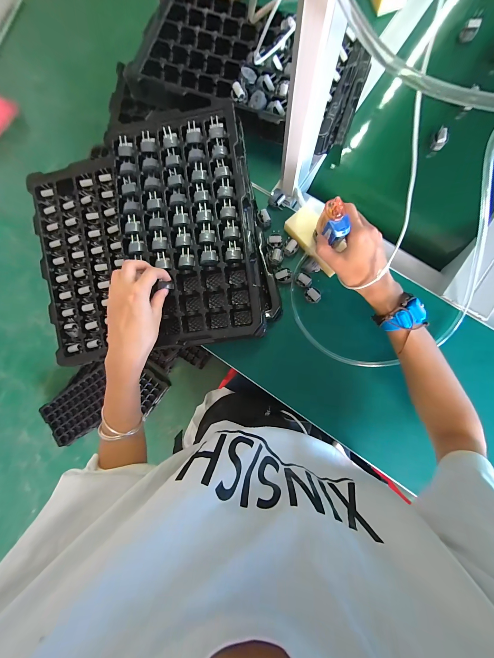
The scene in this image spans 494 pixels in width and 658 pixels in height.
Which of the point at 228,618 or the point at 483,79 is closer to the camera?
the point at 228,618

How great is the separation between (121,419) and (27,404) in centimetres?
140.7

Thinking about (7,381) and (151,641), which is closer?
(151,641)

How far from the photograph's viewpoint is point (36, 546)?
0.21 metres

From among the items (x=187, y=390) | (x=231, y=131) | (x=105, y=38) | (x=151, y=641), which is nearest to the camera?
(x=151, y=641)

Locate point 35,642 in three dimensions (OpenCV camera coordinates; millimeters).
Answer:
(-119, 176, 137)

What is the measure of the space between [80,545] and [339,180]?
738 mm

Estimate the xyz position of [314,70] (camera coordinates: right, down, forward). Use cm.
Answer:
(6.6, -25.2, 23.8)

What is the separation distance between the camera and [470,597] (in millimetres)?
174

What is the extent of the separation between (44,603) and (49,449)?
145.3 centimetres

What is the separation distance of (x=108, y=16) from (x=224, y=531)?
2.46m

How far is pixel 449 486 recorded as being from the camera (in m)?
0.26

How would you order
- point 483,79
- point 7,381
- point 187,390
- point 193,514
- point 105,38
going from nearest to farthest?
point 193,514 < point 483,79 < point 187,390 < point 7,381 < point 105,38

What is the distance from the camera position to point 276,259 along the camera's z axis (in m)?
0.41

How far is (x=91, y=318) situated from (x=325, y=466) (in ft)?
1.49

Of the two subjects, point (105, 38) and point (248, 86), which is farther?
point (105, 38)

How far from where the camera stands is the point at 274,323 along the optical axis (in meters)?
0.44

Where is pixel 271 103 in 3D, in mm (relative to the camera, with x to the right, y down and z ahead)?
(39, -362, 391)

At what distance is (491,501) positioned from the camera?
9.30 inches

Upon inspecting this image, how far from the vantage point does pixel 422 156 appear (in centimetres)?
46.2

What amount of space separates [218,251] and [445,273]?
16.62 inches

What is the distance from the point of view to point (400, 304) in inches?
13.04

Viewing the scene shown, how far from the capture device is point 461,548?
0.21 metres
